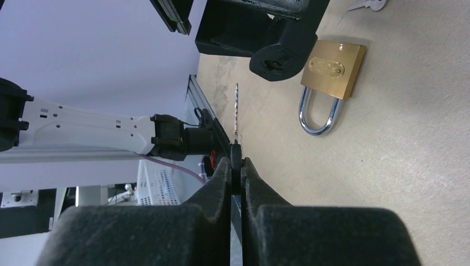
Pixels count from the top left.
Estimate the actual length of the brass padlock at <332, 67>.
1) 4.6cm
2) 9.8cm
3) 2.1cm
2
How far is the brass padlock at <332, 67> from where the picture was taken?
1) 7.0cm
2) 12.8cm
3) 23.4cm
3
